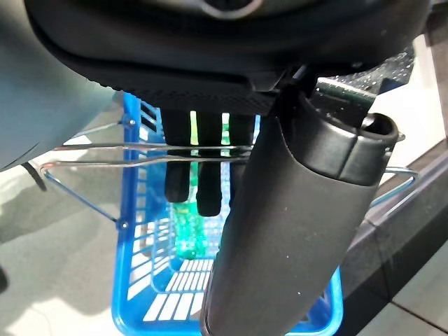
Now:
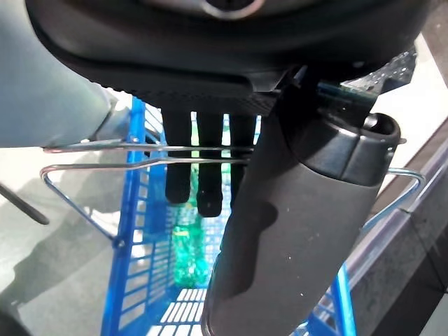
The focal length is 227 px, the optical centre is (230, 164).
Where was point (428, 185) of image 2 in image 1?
[399, 204]
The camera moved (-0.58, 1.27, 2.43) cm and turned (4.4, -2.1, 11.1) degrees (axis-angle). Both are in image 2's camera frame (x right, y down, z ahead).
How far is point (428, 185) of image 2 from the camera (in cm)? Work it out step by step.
Same point in image 1: (399, 204)
Lens distortion: small
Without the rotation = (399, 204) rotated by (-4.4, 2.1, -11.1) degrees = (421, 188)
Disparity in x = 421 − 428 = -7 px, too small to triangulate
Estimated depth ≈ 77.0 cm
